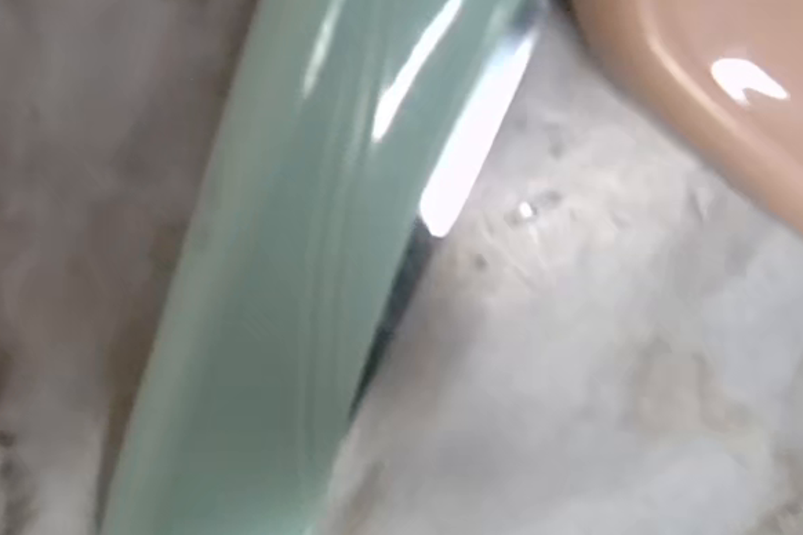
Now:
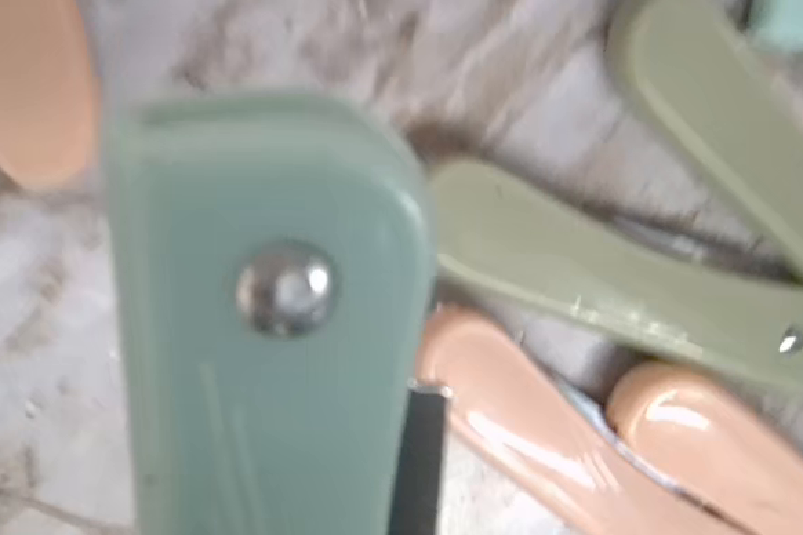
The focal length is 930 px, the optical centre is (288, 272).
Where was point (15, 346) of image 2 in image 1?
out of view
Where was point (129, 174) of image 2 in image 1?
moved
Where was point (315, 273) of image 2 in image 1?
moved
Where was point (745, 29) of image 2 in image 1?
out of view
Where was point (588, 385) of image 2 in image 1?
out of view
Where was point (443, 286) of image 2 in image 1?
out of view
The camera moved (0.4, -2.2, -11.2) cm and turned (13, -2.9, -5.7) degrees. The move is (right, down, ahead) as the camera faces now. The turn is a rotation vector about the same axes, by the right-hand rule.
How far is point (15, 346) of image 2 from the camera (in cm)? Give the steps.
Match in image 1: out of view, so can't triangulate
Depth ≈ 18.9 cm
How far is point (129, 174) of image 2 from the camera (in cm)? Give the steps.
Match in image 1: it moved, so can't triangulate
Depth ≈ 6.6 cm
